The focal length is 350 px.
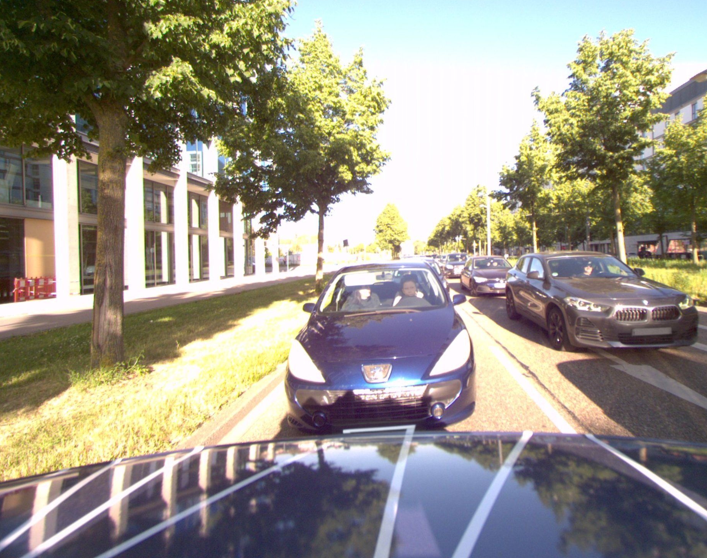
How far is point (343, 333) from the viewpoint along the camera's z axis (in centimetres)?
357

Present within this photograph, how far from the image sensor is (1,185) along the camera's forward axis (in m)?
16.9

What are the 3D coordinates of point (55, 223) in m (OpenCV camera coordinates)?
(-13.46, -2.64, 18.58)

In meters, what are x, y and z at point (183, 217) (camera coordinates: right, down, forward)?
(-10.50, -3.97, 24.14)

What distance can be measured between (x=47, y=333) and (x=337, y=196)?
951cm

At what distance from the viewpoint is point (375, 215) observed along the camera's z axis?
172 feet

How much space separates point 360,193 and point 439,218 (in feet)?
188

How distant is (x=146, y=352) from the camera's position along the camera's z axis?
23.7ft

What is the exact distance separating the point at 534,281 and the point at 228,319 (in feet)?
26.4

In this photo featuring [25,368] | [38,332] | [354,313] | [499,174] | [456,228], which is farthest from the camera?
[456,228]

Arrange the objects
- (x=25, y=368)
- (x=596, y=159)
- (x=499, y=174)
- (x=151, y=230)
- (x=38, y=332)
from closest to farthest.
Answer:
(x=25, y=368) → (x=38, y=332) → (x=596, y=159) → (x=499, y=174) → (x=151, y=230)

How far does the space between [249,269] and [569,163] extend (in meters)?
31.1

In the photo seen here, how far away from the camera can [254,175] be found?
1402 centimetres

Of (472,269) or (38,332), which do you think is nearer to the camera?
(38,332)

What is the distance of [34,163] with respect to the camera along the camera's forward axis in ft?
19.4

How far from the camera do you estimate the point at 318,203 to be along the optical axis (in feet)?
47.6

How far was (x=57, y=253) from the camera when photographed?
16.9 m

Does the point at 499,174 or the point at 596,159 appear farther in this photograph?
the point at 499,174

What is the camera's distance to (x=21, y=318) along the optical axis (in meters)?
12.3

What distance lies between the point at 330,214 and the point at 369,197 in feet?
9.10

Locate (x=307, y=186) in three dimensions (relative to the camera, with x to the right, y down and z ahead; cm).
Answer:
(-180, -392, 1502)

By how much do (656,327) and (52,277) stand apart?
22.7 meters

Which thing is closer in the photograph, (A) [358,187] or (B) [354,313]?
(B) [354,313]
